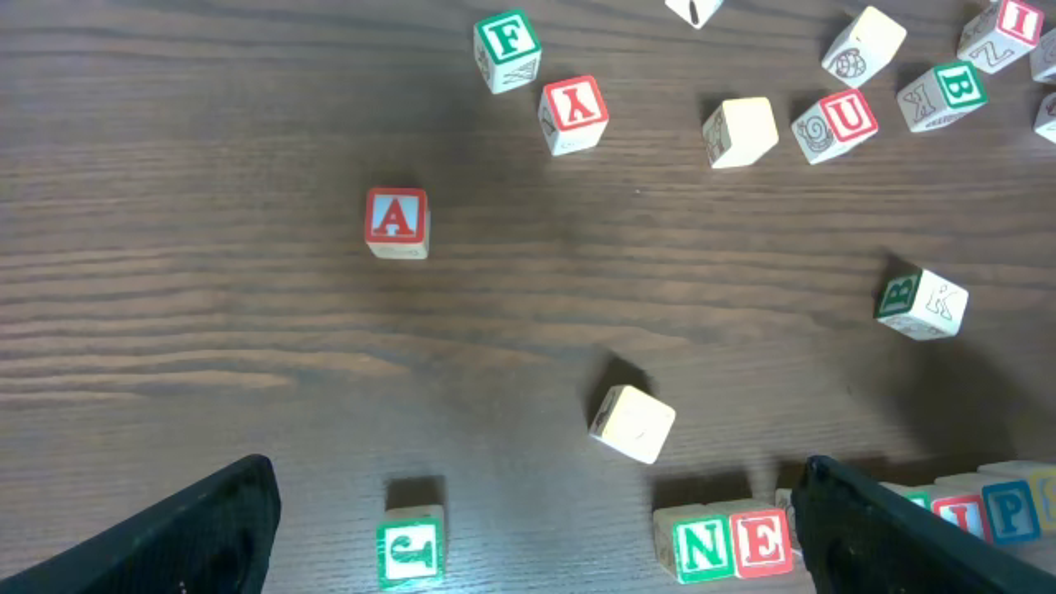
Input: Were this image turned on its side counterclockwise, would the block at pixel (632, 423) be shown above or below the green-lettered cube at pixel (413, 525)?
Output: Above.
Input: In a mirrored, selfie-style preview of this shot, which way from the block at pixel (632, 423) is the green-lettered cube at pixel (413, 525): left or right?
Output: Right.
